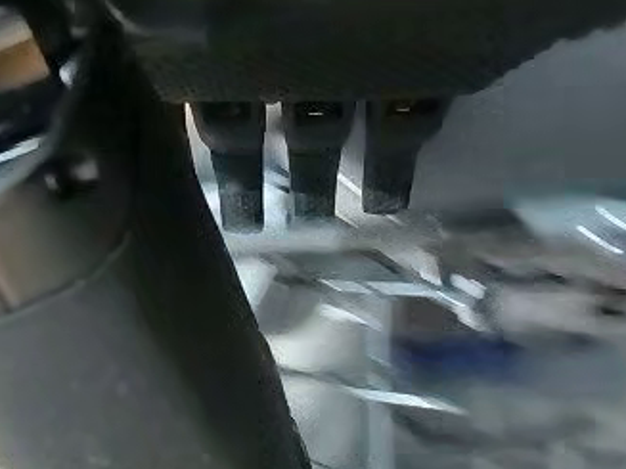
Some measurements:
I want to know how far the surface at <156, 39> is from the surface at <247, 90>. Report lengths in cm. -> approx. 2 cm
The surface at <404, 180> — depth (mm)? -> approx. 141 mm
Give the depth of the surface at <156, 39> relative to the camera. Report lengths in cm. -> approx. 6 cm
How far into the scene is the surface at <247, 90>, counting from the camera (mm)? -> approx. 80 mm
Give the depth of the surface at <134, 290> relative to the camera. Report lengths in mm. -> approx. 56 mm
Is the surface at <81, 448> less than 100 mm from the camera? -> yes
